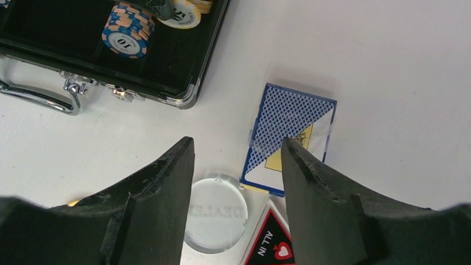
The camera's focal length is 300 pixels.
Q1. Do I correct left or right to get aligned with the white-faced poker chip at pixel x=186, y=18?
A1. left

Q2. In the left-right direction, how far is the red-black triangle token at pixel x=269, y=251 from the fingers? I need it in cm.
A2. 2.6 to the right

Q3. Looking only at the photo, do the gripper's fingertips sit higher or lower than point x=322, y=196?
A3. higher

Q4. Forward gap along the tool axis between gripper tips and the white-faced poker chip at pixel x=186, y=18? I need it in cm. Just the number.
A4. 13.5

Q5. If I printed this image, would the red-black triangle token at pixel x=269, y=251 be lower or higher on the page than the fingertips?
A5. lower

